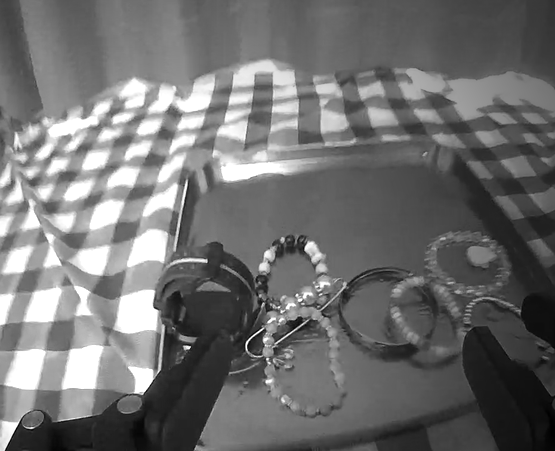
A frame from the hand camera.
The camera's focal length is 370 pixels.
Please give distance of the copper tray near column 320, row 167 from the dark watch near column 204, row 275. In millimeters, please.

200

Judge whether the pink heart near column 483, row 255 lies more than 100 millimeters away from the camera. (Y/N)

Y

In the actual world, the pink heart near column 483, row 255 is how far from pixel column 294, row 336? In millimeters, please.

145

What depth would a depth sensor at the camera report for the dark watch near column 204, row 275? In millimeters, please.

174

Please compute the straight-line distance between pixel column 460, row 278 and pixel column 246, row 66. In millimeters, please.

447

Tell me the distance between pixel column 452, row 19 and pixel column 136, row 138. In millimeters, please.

437

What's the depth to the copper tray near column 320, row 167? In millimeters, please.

342

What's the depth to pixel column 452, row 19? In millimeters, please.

393

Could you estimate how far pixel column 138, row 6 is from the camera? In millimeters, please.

425

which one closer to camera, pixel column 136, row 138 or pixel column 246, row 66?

pixel column 136, row 138

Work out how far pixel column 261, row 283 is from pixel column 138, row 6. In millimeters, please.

434

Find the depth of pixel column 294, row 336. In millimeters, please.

214

